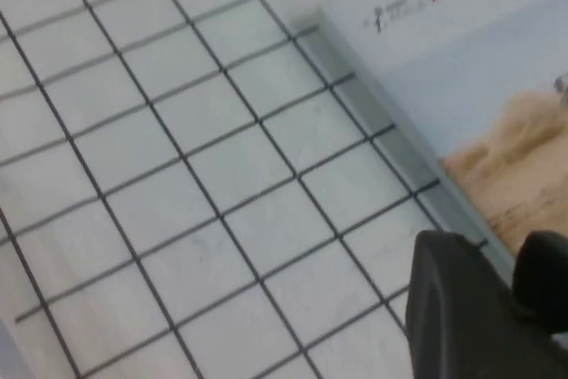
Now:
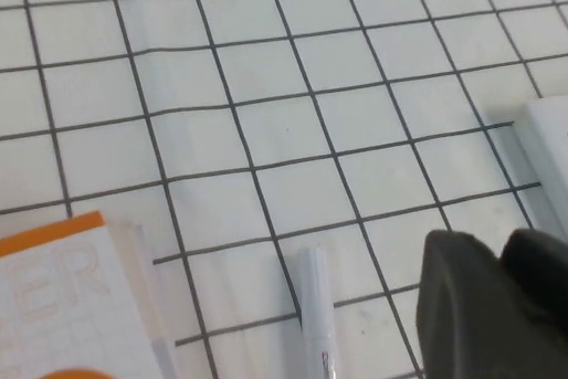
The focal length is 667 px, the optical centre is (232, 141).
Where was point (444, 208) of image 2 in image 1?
[265, 122]
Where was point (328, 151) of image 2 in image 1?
[143, 101]
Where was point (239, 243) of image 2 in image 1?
[66, 211]
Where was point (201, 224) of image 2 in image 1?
[26, 204]
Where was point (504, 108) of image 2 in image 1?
[308, 14]
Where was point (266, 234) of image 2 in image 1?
[93, 195]
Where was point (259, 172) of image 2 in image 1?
[77, 140]
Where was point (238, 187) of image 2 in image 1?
[57, 159]
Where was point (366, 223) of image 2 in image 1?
[190, 158]
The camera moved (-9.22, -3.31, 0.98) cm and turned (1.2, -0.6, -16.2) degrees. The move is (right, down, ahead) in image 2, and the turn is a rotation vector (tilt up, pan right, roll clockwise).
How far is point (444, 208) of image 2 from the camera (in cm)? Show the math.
In image 1: (265, 122)
Lens distortion: small
Without the rotation = (265, 122) rotated by (-1.2, 0.6, 16.2) degrees = (274, 147)
Shift in x = 274 − 444 = -170 px
Pixels from centre = 274 − 232 = 42 px
Depth = (focal length × move right − pixels from centre × move ahead) / shift = (667 × (-9.22) − 42 × 0.98) / (-170) = (-6149.74 − 41.16) / (-170) = -6190.9 / (-170) = 36.4 cm
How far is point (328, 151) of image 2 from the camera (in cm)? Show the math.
In image 1: (143, 101)
Lens distortion: small
Without the rotation = (143, 101) rotated by (-1.2, 0.6, 16.2) degrees = (163, 93)
Shift in x = 163 − 328 = -165 px
Pixels from centre = 163 − 232 = -69 px
Depth = (focal length × move right − pixels from centre × move ahead) / shift = (667 × (-9.22) − (-69) × 0.98) / (-165) = (-6149.74 − (-67.62)) / (-165) = -6082.12 / (-165) = 36.9 cm
